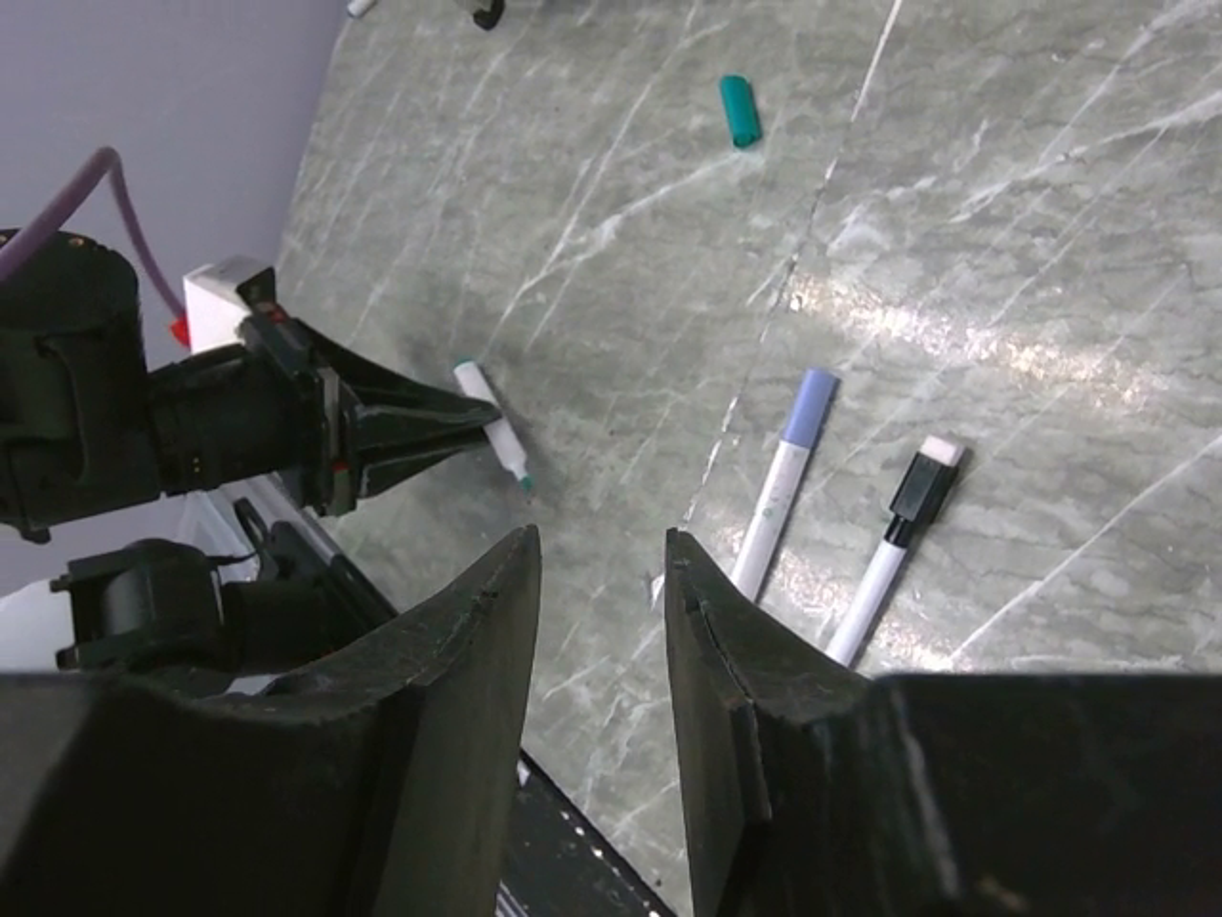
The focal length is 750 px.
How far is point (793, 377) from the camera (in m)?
0.306
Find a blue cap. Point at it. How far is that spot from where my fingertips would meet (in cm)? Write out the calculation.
Where the fingertips would meet: at (598, 548), depth ~ 14.9 cm
Blue cap: at (812, 402), depth ~ 28.9 cm
Forward = object depth - fingertip depth = 28.9 - 14.9 = 14.0 cm
Right of the fingertips ~ 7.7 cm
Down from the fingertips ~ -3.9 cm
Total distance = sqrt(forward**2 + right**2 + down**2) = sqrt(14.0**2 + 7.7**2 + (-3.9)**2) = 16.4 cm
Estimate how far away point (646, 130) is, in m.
0.373
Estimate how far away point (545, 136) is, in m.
0.425
